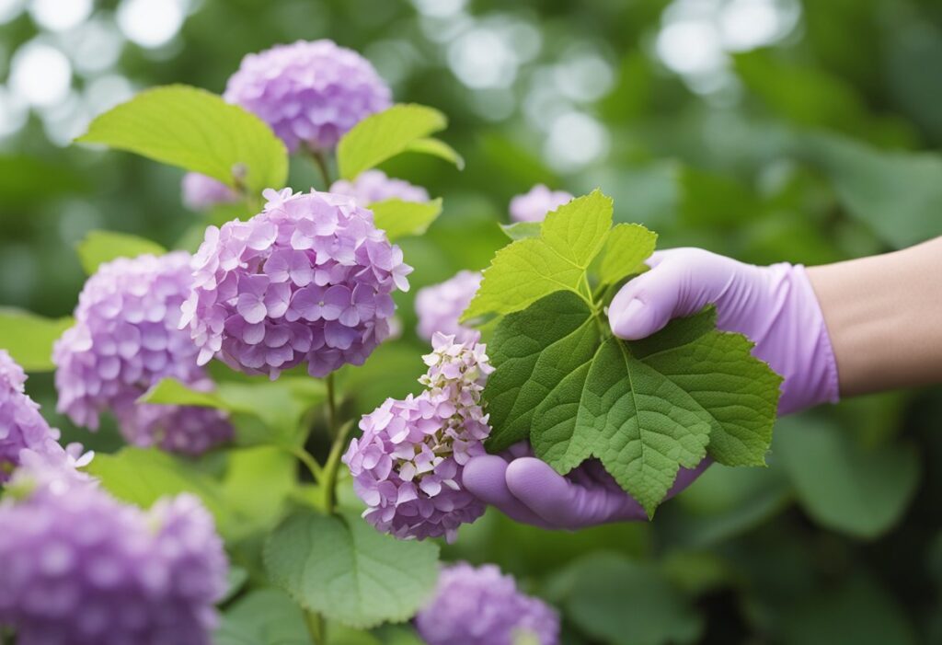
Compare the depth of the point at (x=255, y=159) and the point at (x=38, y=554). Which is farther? The point at (x=255, y=159)
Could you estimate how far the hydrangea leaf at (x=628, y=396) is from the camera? 66.8 cm
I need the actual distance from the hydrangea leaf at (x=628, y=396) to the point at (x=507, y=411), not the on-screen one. 5.3 cm
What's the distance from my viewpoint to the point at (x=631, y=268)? 69.4 cm
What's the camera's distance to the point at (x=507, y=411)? 66.1 cm
